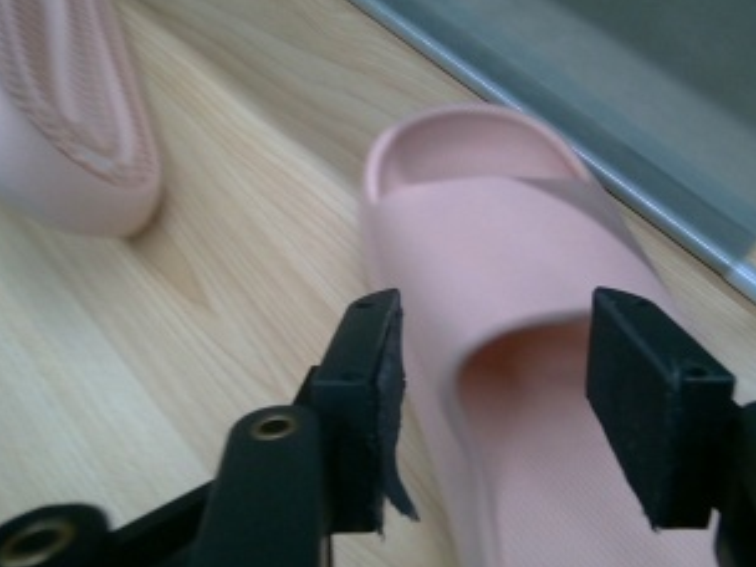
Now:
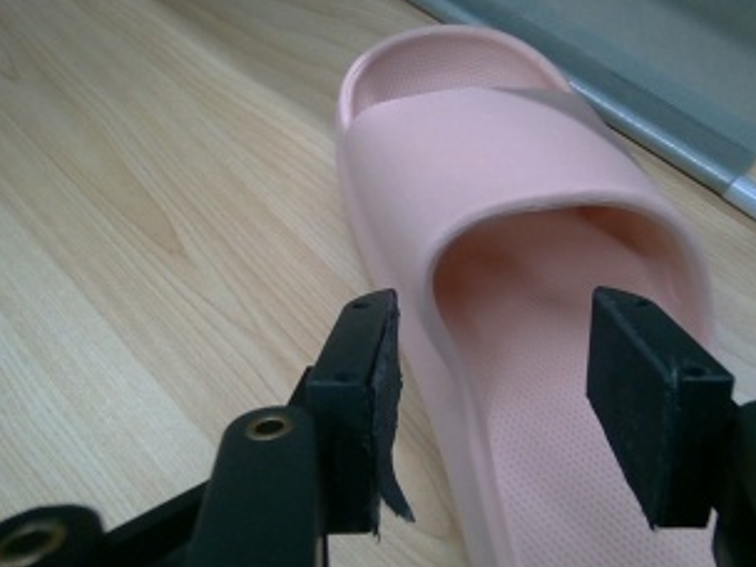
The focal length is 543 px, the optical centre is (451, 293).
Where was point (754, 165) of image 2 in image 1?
[755, 248]
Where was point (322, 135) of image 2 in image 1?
[343, 192]
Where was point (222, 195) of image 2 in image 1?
[246, 247]
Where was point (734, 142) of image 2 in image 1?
[738, 225]
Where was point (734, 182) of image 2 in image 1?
[736, 266]
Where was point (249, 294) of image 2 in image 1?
[269, 349]
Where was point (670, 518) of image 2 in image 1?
on the gripper
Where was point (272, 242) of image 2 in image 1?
[293, 298]
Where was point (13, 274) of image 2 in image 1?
[40, 316]
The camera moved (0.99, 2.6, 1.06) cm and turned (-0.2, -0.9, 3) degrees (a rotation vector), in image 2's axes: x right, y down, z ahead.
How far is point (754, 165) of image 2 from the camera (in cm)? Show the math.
Match in image 1: (755, 248)
Lens distortion: small
Without the rotation = (755, 248) rotated by (0.2, 0.9, -3) degrees = (764, 229)
Disparity in y = 229 − 165 = 64 px
Pixels from centre = 229 − 293 = -64 px
Depth = (focal length × move down − pixels from centre × move ahead) ÷ disparity = (543 × 2.6 − (-64) × 1.06) ÷ 64 = (1411.8 − (-67.84)) ÷ 64 = 1479.64 ÷ 64 = 23.1 cm
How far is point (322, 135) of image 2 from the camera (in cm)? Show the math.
Match in image 1: (343, 192)
Lens distortion: small
Without the rotation = (343, 192) rotated by (0.2, 0.9, -3) degrees = (347, 196)
Disparity in y = 196 − 135 = 61 px
Pixels from centre = 196 − 293 = -97 px
Depth = (focal length × move down − pixels from centre × move ahead) ÷ disparity = (543 × 2.6 − (-97) × 1.06) ÷ 61 = (1411.8 − (-102.82)) ÷ 61 = 1514.62 ÷ 61 = 24.8 cm
